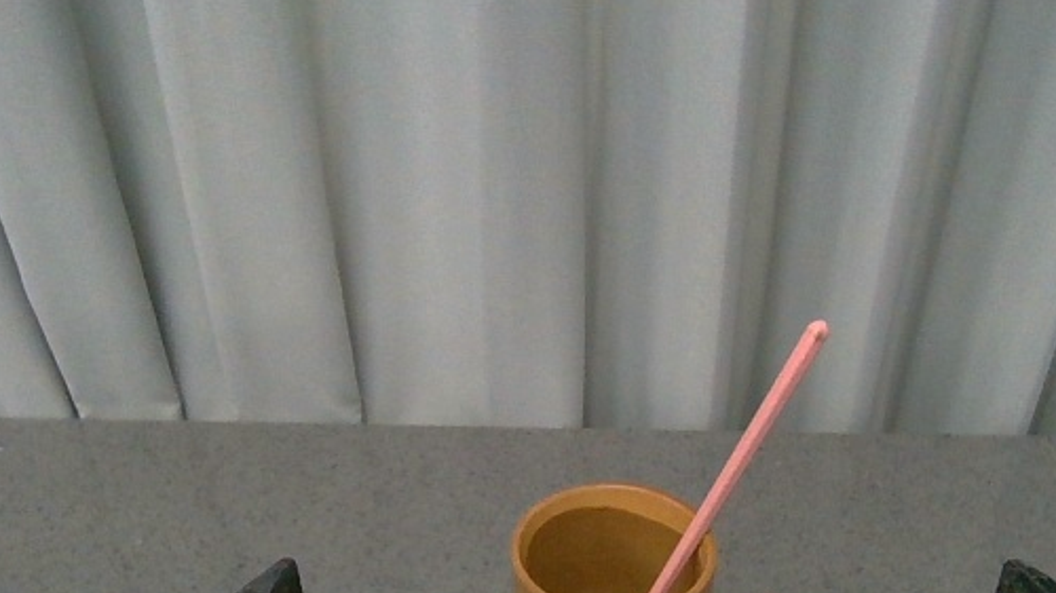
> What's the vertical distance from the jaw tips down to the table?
About 28.6 cm.
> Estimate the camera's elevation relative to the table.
About 35.7 cm.
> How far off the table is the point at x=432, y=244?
About 14.3 cm.
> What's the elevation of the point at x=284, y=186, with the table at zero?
About 19.0 cm.
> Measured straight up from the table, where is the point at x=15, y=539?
About 0.0 cm.
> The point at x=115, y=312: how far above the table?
About 9.6 cm.
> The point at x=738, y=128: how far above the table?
About 22.6 cm.
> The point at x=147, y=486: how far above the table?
About 0.0 cm.
